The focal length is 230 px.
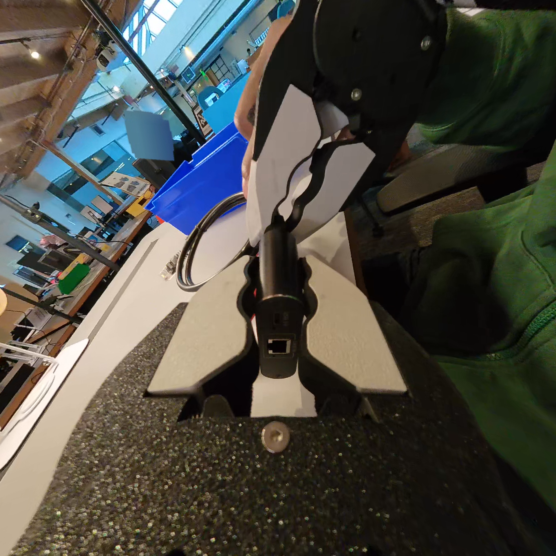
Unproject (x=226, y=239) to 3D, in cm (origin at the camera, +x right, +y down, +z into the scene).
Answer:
(-8.9, -6.7, 40.8)

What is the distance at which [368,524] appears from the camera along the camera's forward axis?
0.04 metres

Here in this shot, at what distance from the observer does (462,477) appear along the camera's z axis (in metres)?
0.05

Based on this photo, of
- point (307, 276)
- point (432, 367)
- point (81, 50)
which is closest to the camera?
point (432, 367)

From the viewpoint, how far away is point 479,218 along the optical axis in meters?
0.25

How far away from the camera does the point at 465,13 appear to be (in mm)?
180

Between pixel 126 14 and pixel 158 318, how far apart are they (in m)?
7.09

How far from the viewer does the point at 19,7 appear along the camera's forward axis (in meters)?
3.50

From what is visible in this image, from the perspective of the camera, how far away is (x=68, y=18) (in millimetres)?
4105

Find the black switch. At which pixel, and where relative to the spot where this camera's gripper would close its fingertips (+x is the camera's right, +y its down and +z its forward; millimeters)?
(278, 325), offset (1, 31, -41)

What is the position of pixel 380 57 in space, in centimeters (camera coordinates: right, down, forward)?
(5.2, -11.2, 11.8)

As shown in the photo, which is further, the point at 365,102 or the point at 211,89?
the point at 211,89

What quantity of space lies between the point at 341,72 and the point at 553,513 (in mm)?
262

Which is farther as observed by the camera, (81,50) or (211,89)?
(81,50)

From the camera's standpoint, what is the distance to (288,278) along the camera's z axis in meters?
0.10

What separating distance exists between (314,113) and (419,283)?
224 mm

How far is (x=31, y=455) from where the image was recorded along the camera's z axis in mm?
339

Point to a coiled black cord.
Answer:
(190, 254)
